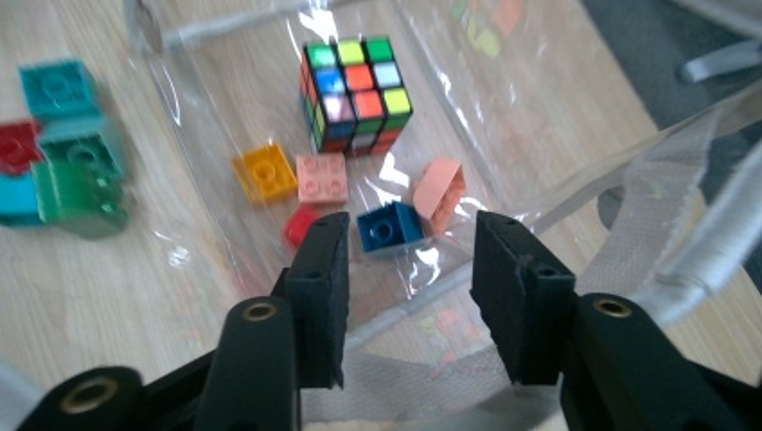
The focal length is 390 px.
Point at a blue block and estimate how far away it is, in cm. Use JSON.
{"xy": [387, 227], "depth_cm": 25.4}
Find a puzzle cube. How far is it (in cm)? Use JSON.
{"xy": [354, 88], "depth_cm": 23.1}
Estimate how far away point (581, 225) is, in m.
0.31
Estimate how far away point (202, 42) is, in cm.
27.8
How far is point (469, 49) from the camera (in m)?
0.33
